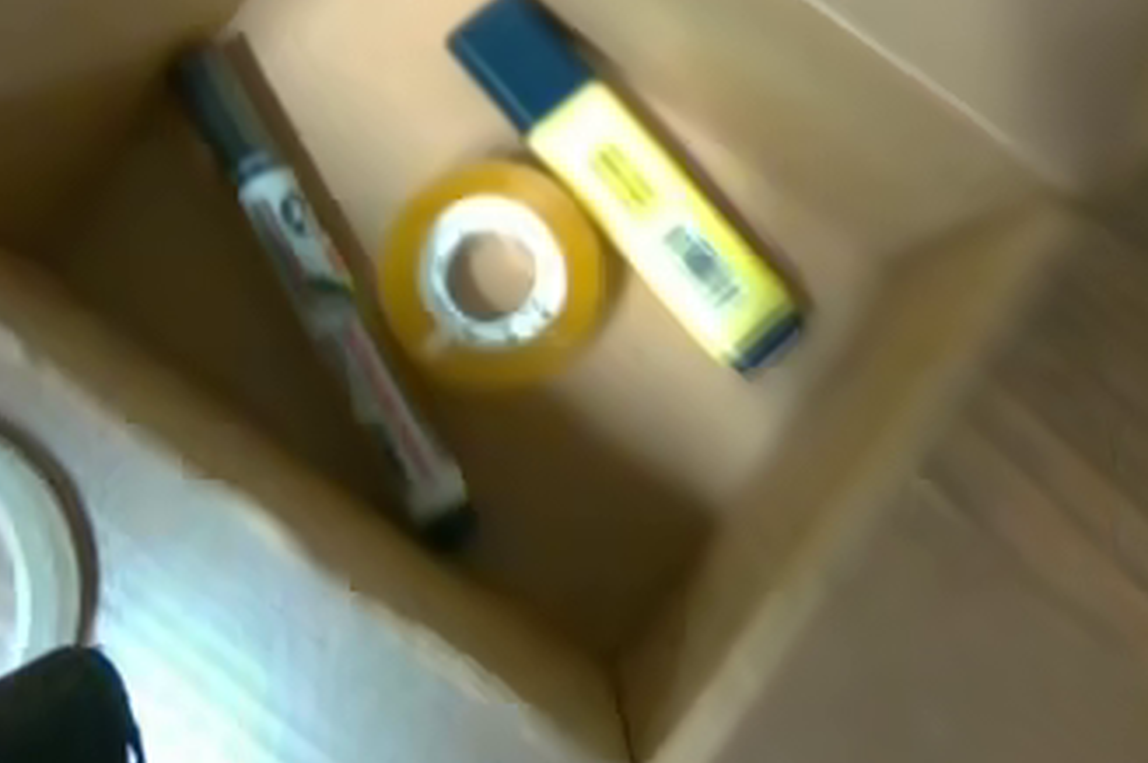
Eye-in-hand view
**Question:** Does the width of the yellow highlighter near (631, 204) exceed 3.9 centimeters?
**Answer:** nope

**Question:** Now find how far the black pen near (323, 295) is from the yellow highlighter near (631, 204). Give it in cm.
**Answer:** 8.0 centimeters

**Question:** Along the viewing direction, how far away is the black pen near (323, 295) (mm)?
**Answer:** 282 millimeters

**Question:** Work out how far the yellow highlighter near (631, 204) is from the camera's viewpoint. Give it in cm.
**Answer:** 28.7 centimeters

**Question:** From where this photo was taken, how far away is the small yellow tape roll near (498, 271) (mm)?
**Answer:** 297 millimeters

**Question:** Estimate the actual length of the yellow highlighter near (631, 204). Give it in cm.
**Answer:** 11.5 centimeters

